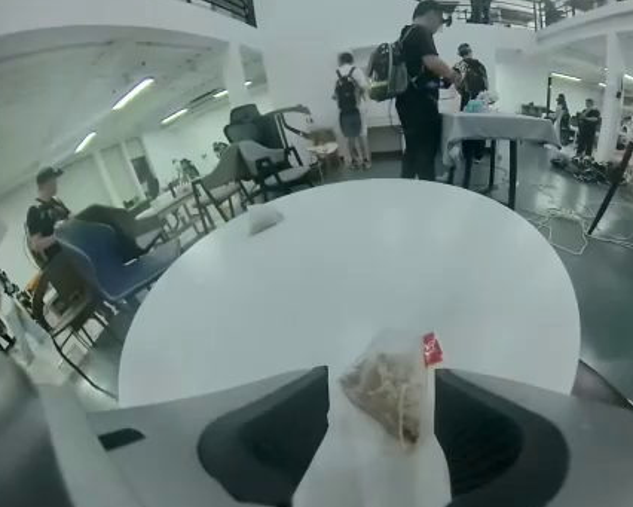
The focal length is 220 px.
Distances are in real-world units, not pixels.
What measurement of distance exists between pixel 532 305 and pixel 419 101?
176.7 centimetres

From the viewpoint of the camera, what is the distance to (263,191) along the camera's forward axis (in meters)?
1.89

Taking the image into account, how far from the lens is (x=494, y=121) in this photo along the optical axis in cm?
101.9

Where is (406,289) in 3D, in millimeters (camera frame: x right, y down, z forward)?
(83, 34, 197)

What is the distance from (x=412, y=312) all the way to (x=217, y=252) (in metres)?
0.30

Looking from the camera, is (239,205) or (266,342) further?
(239,205)

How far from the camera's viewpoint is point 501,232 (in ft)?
0.70

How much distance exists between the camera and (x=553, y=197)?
145.6 centimetres

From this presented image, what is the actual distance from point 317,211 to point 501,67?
23.714ft

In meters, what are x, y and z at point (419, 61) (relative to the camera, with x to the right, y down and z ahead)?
(0.630, -1.359, 1.182)

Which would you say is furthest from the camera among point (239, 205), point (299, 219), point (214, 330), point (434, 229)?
point (239, 205)

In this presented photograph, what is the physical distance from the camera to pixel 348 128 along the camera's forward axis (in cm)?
307.6

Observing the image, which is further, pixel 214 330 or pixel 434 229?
pixel 434 229

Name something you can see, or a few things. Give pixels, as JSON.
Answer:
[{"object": "crumpled trash packet", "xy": [379, 470]}]

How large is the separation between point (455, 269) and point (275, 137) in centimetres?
317.8

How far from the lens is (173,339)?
0.23 m

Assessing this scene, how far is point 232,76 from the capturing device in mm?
3144

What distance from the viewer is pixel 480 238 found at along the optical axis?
218 millimetres
